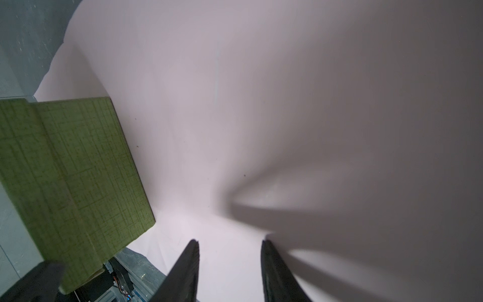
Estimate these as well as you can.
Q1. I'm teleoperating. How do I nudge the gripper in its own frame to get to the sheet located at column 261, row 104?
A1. 1.4 cm right; 7.2 cm up; 1.1 cm forward

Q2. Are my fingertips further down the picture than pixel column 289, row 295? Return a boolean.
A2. False

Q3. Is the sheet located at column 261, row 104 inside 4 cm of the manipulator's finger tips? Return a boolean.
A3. False

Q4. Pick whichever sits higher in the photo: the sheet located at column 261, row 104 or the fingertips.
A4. The sheet located at column 261, row 104

